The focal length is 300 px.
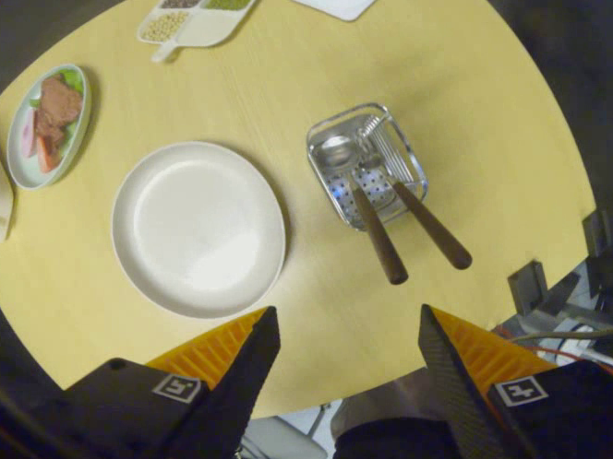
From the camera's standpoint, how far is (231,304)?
32.0 cm

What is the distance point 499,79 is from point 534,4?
0.663m

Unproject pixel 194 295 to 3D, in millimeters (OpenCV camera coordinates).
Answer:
(-132, 88, 327)

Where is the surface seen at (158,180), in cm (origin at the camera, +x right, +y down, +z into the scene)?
(-17.2, -5.9, 31.4)

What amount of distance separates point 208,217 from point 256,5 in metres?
0.339

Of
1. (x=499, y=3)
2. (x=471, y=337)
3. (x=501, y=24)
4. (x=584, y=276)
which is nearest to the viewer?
(x=471, y=337)

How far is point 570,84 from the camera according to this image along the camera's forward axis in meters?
0.539

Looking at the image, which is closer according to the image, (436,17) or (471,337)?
(471,337)

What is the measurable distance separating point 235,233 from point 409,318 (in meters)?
0.228

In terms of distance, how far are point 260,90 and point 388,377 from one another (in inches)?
17.25

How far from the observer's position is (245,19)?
31.1 cm

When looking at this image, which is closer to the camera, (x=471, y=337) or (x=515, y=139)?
(x=471, y=337)

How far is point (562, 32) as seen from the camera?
1.402 feet

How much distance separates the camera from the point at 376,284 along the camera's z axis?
1.080 feet

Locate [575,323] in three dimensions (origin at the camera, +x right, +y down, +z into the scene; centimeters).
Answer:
(142.5, 66.6, 109.3)

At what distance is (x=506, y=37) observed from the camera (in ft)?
0.996

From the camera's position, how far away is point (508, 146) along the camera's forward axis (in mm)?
316

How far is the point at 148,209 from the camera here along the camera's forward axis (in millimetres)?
319

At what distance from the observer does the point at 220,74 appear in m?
0.317

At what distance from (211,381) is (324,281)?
250 millimetres

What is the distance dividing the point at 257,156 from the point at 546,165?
39.1 cm

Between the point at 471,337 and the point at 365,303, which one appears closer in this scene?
the point at 471,337

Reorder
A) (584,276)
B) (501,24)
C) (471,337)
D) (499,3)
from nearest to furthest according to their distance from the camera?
1. (471,337)
2. (501,24)
3. (499,3)
4. (584,276)
